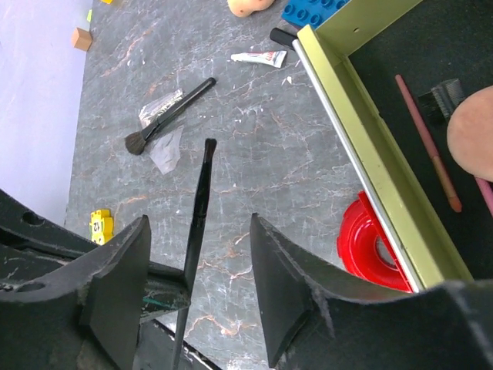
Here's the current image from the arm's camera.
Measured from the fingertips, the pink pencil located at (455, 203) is 179 millimeters away.
